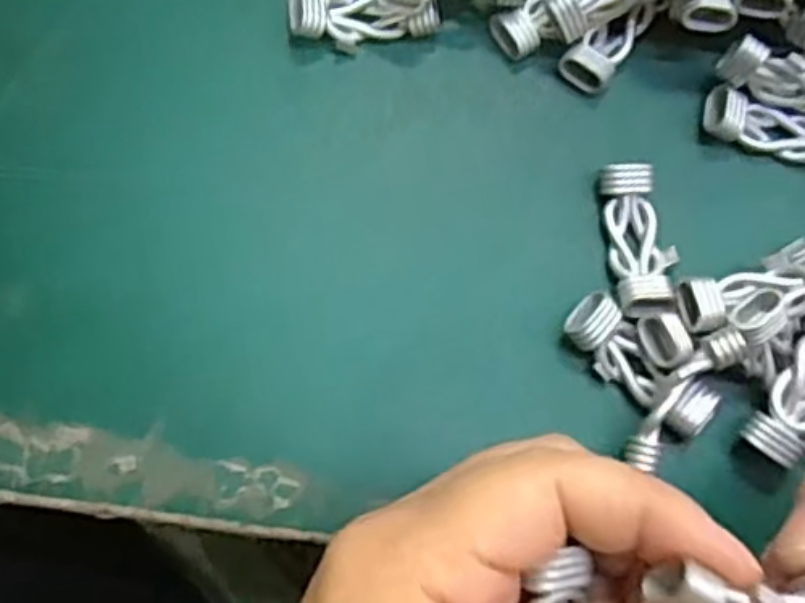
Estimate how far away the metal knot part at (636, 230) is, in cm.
25.7
